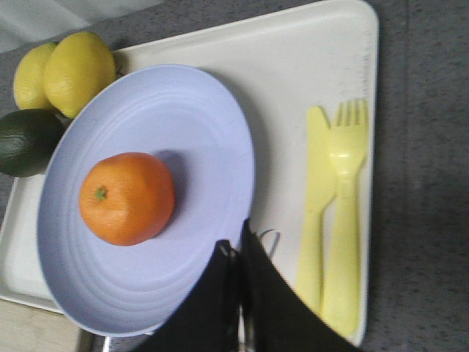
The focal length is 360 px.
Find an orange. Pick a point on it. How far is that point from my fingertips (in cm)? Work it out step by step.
Where the fingertips would meet: pixel (241, 266), depth ≈ 11.7 cm
Orange: pixel (127, 197), depth ≈ 25.7 cm
Forward = object depth - fingertip depth = 25.7 - 11.7 = 14.0 cm
Right of the fingertips ≈ -7.7 cm
Down from the fingertips ≈ -1.1 cm
Total distance = sqrt(forward^2 + right^2 + down^2) = sqrt(14.0^2 + (-7.7)^2 + (-1.1)^2) = 16.0 cm
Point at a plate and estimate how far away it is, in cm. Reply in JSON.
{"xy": [173, 113], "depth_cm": 34.1}
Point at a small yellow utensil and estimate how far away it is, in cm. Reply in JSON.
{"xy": [321, 175], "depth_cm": 25.4}
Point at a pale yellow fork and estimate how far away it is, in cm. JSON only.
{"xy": [349, 130], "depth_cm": 25.0}
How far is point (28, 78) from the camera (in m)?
0.370
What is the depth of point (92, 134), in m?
0.365
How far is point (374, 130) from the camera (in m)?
0.242
